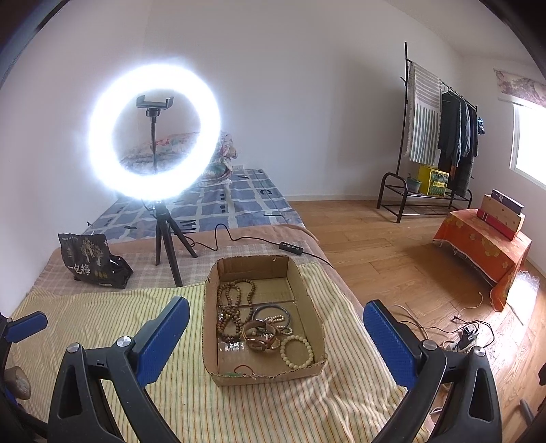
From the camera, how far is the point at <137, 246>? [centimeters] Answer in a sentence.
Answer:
The camera is 56.7 centimetres from the point at <137, 246>.
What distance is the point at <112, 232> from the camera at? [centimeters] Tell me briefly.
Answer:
66.1 centimetres from the camera.
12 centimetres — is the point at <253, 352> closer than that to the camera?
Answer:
no
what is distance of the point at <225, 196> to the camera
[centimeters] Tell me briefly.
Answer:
About 102.1 centimetres from the camera.
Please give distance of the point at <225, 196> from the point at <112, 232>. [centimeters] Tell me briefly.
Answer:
Around 57.4 centimetres.
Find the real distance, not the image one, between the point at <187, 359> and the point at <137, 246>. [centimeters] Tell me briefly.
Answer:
44.5 centimetres
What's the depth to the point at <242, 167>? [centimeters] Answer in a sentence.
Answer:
It's 163.6 centimetres away.
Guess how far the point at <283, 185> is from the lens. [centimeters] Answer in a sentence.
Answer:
The camera is 179.9 centimetres from the point at <283, 185>.
